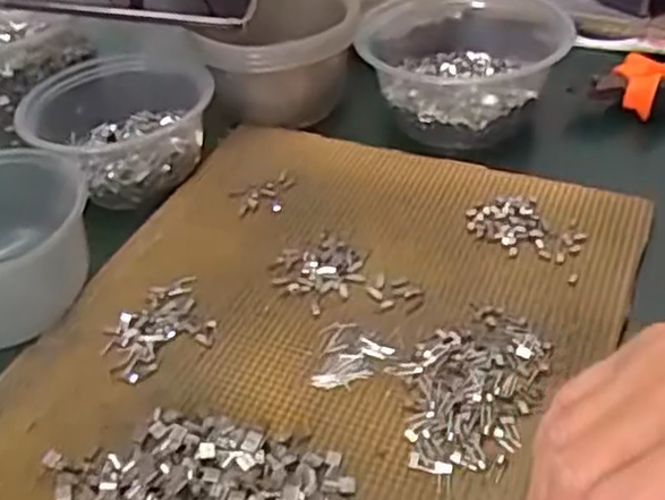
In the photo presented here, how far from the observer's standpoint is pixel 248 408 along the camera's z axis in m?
0.34

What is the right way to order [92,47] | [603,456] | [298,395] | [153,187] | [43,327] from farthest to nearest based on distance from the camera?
[92,47]
[153,187]
[43,327]
[298,395]
[603,456]

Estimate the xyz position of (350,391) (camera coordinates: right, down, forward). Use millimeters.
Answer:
(8, 63, 340)

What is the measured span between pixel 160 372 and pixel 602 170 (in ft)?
1.13

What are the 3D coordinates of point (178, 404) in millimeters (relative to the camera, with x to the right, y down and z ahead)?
(-69, 69, 344)

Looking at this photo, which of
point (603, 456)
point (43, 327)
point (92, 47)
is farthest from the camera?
point (92, 47)

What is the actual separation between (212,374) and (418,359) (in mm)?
96

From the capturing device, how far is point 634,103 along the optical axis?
1.600 feet

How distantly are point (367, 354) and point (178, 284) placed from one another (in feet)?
0.37

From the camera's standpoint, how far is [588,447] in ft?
0.78

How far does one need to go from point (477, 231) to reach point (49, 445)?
237mm

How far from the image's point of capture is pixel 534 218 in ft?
1.35

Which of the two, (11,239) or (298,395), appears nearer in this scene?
(298,395)

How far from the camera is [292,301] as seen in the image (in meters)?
0.39

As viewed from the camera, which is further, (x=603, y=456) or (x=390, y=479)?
(x=390, y=479)

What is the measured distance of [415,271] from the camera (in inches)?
15.55

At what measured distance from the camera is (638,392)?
242 mm

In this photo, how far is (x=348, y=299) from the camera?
1.255 ft

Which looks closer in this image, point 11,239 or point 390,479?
point 390,479

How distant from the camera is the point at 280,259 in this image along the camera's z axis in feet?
1.34

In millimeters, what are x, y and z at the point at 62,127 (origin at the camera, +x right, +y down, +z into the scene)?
(-184, -84, 523)

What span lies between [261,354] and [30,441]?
108 mm

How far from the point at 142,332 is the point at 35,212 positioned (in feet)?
0.35
